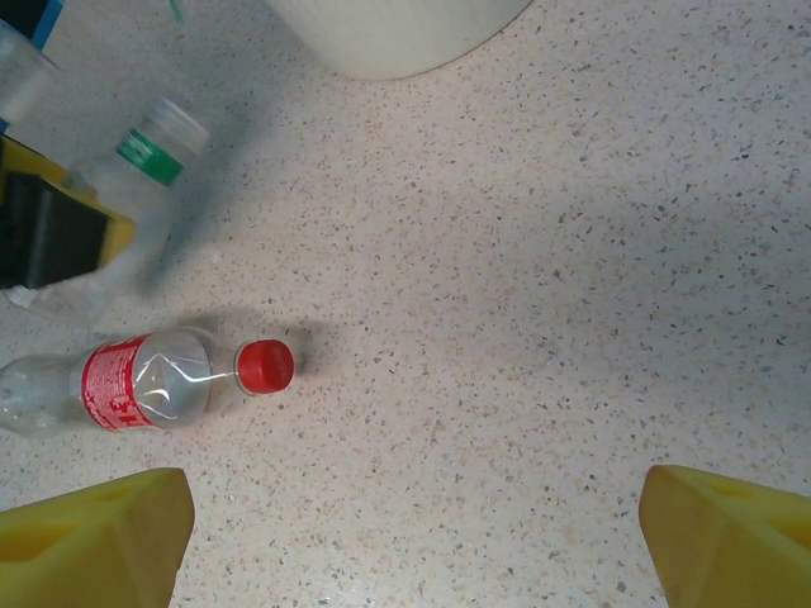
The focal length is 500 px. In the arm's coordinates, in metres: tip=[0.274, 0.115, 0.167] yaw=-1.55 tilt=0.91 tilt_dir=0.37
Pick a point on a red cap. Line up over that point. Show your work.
Red cap: at (266, 366)
Where the gripper would land: (556, 498)
Gap right in the image ~ -0.140 m
Gap up in the image ~ 0.070 m
Image right, in the arm's axes = (cos(yaw), sin(yaw)) = (cos(-1.55), sin(-1.55)) = (0.021, -1.000)
Image up, in the arm's axes = (-sin(yaw), cos(yaw)) = (1.000, 0.021)
Move = gap right * image right + gap up * image up = -0.140 * (0.021, -1.000) + 0.070 * (1.000, 0.021) = (0.067, 0.141) m
New position = tip + move = (0.274, 0.115) + (0.067, 0.141) = (0.341, 0.256) m
Length of the move = sqrt(0.067**2 + 0.141**2) = 0.156 m
Already lined up (within 0.02 m)? 0.156 >= 0.02, so no
